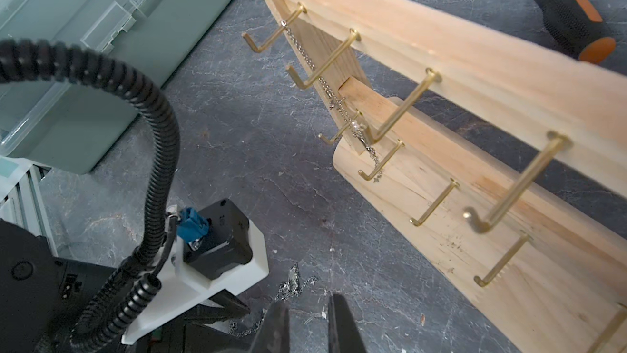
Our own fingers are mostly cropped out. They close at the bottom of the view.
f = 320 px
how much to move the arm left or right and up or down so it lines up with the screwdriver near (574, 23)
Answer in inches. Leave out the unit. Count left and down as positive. -8.2, -2.2
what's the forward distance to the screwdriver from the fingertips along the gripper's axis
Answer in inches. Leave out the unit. 8.0
